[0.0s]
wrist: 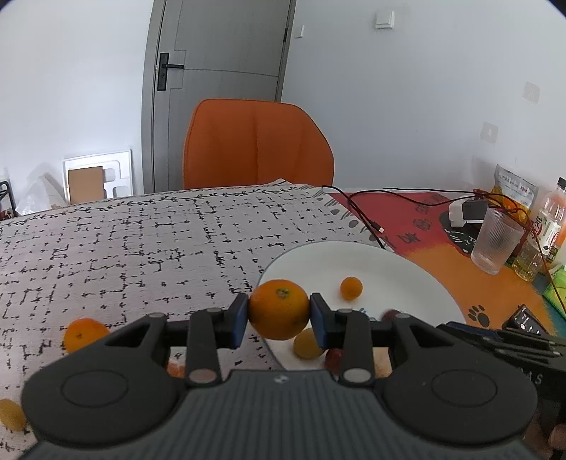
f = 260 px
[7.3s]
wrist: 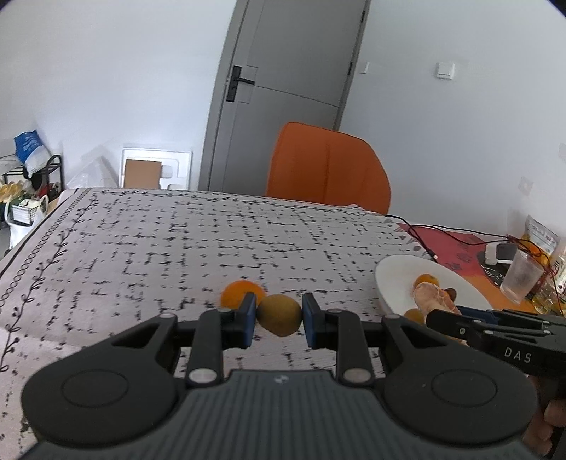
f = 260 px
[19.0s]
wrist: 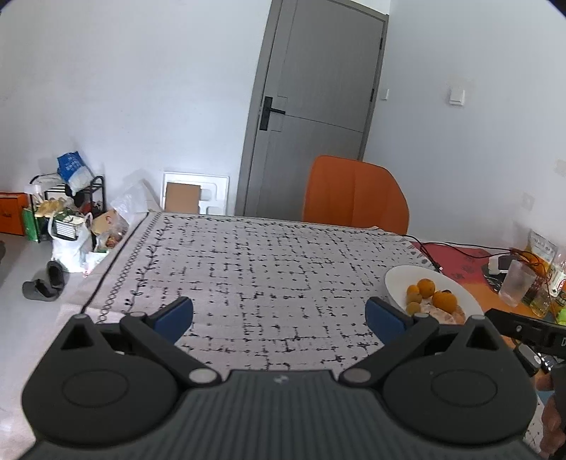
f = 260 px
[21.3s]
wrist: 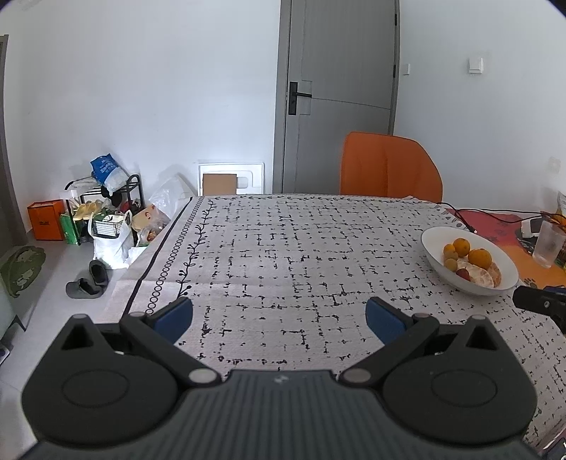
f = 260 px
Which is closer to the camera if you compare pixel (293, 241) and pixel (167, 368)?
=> pixel (167, 368)
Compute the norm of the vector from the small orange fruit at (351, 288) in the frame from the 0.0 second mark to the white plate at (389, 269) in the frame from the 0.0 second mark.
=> about 6.3 centimetres
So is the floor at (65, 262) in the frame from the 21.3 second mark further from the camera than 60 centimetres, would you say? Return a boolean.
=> true
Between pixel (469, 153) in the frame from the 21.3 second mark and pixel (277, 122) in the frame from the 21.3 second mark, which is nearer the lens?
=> pixel (469, 153) in the frame from the 21.3 second mark
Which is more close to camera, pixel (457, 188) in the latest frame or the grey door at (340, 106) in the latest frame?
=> pixel (457, 188) in the latest frame
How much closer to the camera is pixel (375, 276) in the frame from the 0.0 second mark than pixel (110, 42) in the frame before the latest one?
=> 85.5 centimetres
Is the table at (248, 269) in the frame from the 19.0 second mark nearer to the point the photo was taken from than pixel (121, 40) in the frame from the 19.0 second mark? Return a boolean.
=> true
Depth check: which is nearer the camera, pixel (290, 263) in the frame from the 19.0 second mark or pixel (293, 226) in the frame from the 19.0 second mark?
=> pixel (290, 263) in the frame from the 19.0 second mark
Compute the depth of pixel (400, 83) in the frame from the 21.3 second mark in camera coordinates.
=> about 153.3 centimetres
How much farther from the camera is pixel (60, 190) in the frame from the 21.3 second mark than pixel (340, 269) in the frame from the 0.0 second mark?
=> 136.5 centimetres
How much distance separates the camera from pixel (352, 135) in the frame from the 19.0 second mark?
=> about 178.6 centimetres
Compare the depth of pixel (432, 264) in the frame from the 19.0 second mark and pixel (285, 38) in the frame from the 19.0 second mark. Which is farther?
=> pixel (285, 38) in the frame from the 19.0 second mark
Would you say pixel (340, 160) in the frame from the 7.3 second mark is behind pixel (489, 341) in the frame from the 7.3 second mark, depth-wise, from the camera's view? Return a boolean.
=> true
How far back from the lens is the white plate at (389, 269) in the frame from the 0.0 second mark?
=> about 28.1 centimetres
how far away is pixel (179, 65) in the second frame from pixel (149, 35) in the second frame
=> about 29.8 centimetres
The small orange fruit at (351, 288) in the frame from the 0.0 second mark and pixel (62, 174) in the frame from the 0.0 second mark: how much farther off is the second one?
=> about 89.7 centimetres
